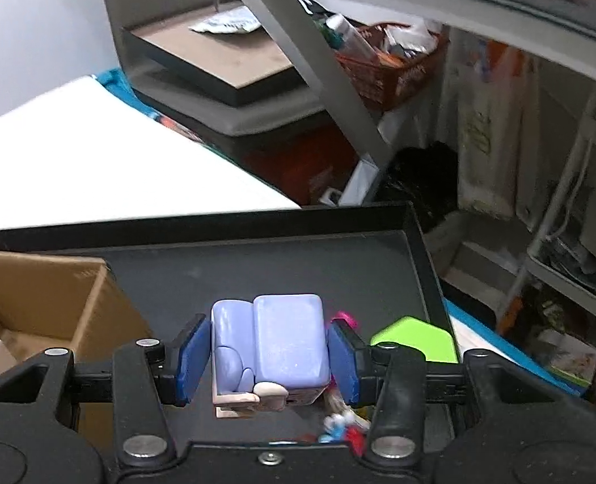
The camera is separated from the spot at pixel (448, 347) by 0.239 m.
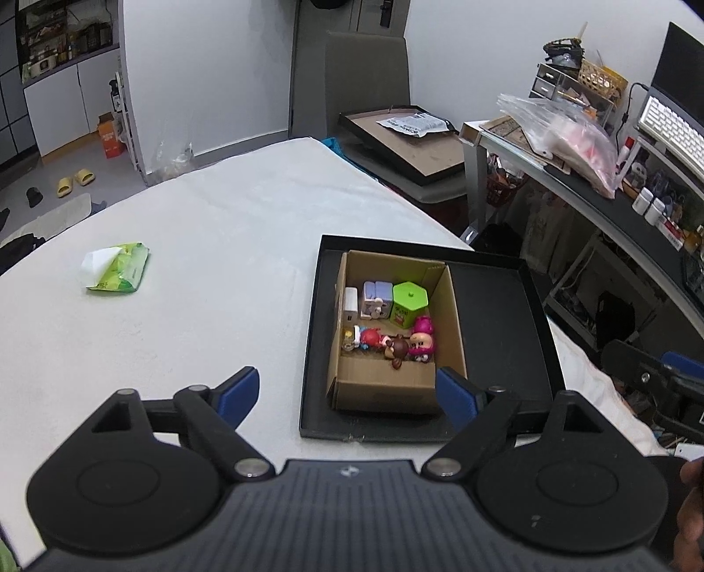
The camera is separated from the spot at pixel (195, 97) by 1.277 m.
